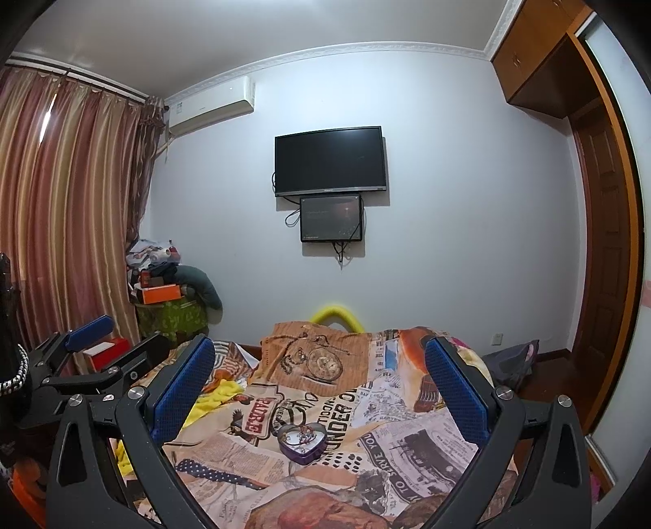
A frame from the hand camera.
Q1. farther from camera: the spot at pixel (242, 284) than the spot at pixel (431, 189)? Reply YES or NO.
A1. YES

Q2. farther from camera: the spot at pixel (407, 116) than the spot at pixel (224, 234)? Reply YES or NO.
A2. NO

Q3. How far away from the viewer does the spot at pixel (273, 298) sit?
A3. It's 180 cm away.

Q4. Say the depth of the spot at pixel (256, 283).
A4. The depth is 182 cm.

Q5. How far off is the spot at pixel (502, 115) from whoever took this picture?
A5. Close to 123 cm.

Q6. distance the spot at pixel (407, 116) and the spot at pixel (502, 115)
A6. Roughly 79 cm.

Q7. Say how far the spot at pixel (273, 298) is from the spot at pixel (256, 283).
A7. Straight line: 17 cm.

